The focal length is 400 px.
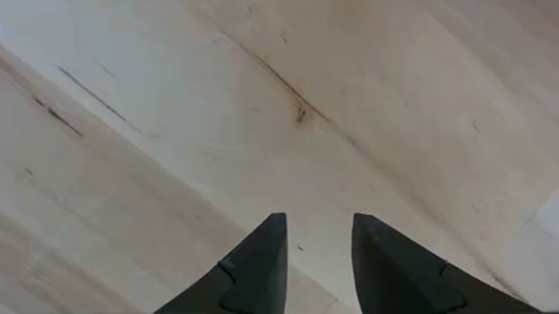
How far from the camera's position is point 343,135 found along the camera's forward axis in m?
0.129

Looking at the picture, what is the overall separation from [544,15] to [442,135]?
0.048m

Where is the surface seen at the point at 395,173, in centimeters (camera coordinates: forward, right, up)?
(13.1, 3.8, -0.5)

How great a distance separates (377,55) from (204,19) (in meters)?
0.054

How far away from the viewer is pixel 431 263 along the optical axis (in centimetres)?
7.5

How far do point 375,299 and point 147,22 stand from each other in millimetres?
100

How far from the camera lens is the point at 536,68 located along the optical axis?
0.127 metres

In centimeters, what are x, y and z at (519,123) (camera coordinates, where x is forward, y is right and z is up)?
(12.9, 7.8, 1.1)

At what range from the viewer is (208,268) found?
0.134 metres

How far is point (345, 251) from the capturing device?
0.134 m

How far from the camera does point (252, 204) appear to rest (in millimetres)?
131

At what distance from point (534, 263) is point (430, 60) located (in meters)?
0.080

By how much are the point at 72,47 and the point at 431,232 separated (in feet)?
0.419

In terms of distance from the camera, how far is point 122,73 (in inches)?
4.91

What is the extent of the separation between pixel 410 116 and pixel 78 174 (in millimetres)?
106

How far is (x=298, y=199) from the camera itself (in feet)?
0.430

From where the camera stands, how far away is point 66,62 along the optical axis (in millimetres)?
124

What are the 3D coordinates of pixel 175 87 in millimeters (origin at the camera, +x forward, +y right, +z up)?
(126, -32, 21)
